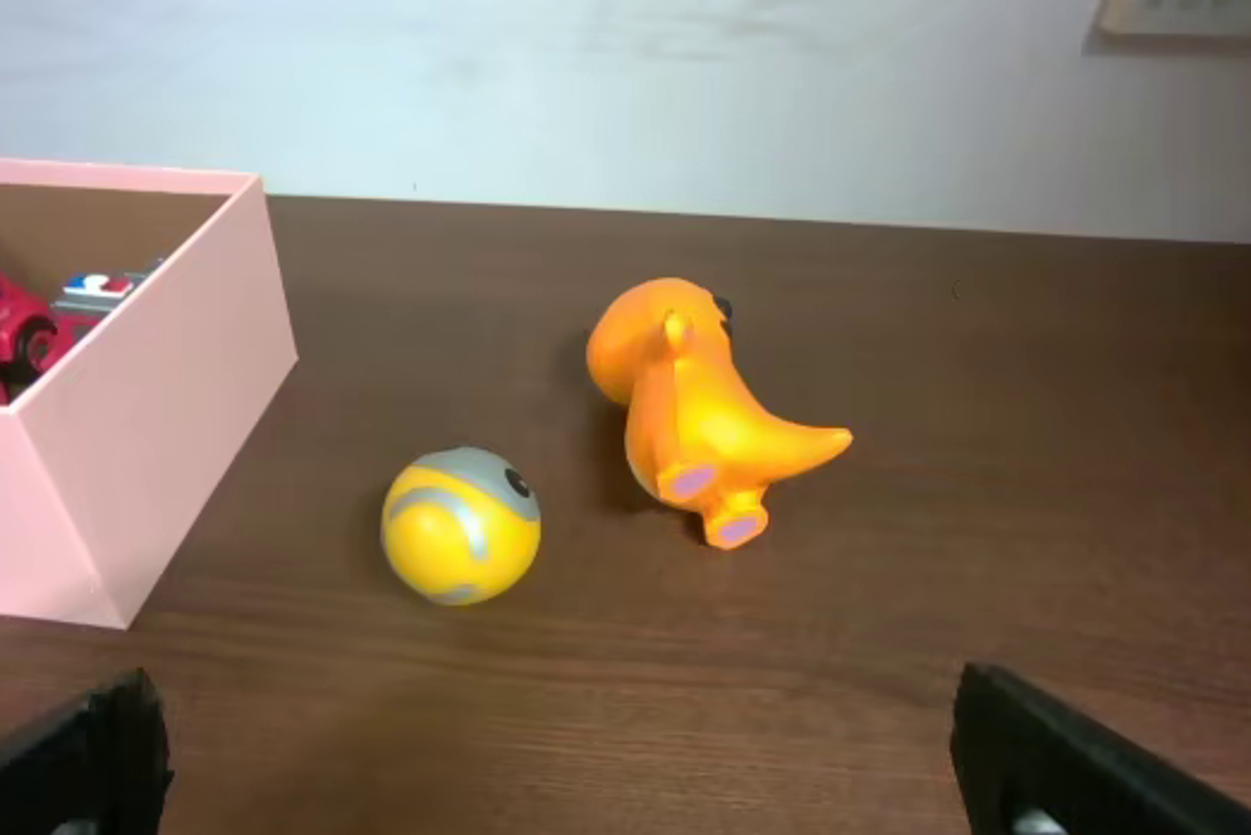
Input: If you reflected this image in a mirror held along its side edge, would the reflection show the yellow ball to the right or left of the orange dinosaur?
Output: Right
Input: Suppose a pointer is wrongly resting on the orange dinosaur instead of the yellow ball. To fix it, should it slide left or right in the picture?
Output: Left
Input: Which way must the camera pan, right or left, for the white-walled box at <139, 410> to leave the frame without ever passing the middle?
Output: Right
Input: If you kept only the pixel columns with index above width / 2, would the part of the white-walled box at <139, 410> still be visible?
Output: No
